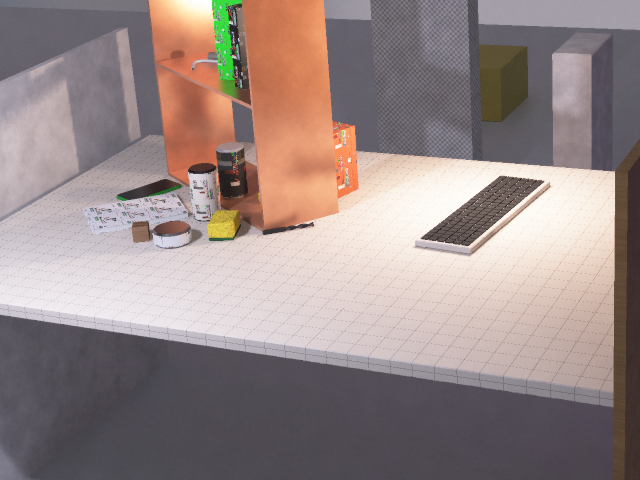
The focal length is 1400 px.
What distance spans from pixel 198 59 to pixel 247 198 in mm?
378

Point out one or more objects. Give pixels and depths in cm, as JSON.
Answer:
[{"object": "block", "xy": [140, 231], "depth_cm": 309.9}, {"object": "can", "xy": [172, 235], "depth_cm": 304.5}]

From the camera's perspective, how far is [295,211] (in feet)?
10.265

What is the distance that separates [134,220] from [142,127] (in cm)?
318.6

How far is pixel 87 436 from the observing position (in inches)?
147.18

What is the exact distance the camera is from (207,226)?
307.5 centimetres

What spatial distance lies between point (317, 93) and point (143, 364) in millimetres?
1269

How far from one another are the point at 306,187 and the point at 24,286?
2.156 feet

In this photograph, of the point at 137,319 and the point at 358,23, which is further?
the point at 358,23

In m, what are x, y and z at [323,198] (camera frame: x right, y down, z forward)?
(0.008, -0.094, 3.157)

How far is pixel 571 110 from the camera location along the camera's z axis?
412.3 cm

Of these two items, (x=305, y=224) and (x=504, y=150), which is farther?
(x=504, y=150)

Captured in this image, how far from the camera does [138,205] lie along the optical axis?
10.801ft

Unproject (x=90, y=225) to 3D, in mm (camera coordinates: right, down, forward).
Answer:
(-530, -33, 3227)

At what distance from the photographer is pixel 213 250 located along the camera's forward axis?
9.952ft

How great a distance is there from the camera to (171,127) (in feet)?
11.413

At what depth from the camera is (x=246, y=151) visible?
3.654m

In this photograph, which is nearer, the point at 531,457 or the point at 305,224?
the point at 305,224
